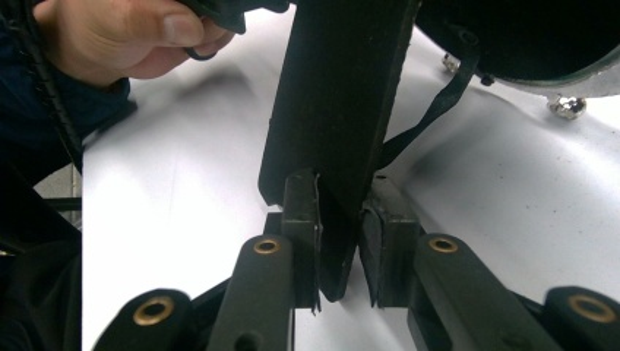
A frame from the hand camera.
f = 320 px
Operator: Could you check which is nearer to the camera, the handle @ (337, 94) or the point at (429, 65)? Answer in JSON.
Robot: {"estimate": "handle @ (337, 94)"}
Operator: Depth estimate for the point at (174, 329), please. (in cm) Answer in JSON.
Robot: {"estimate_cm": 5.0}
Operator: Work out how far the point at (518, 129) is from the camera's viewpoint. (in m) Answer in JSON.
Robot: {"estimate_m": 0.142}
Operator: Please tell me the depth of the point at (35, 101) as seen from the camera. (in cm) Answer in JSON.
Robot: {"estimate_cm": 22.5}
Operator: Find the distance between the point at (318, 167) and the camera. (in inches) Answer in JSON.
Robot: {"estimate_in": 4.0}
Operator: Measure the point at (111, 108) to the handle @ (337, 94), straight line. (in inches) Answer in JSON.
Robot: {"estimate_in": 9.2}
